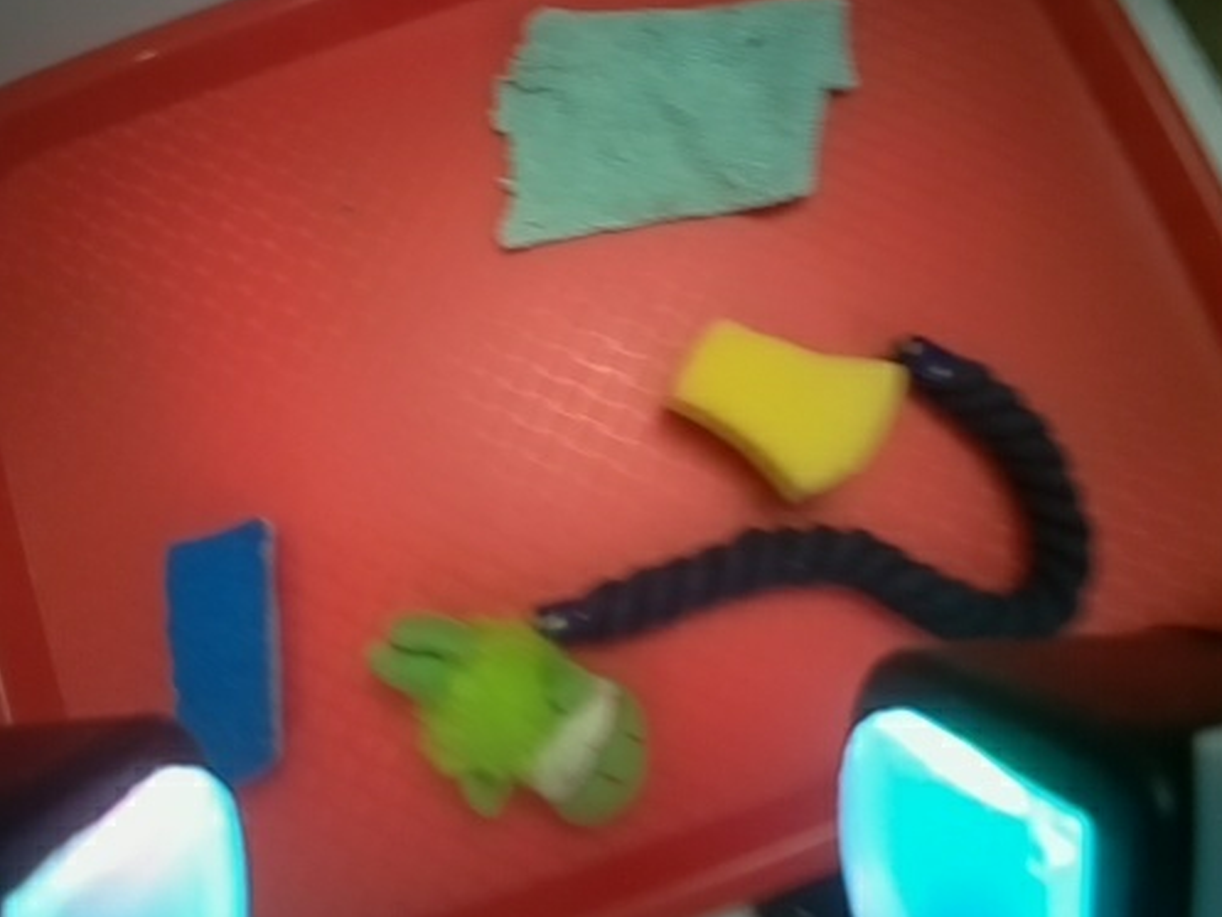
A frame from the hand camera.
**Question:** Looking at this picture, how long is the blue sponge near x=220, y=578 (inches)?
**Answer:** 3 in

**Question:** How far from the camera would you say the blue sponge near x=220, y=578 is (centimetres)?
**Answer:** 23 cm

